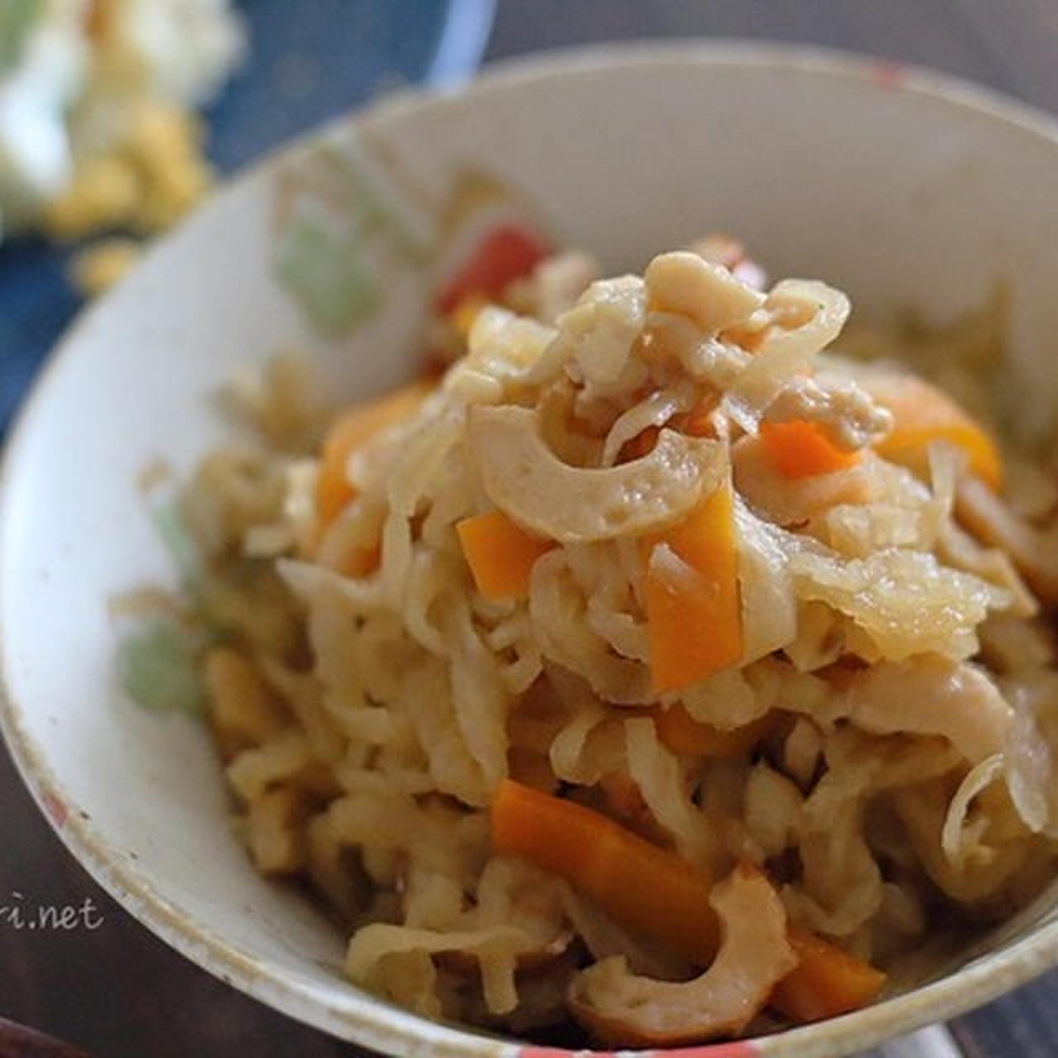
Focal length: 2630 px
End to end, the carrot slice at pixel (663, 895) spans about 42mm.
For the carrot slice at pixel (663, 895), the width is 9mm.
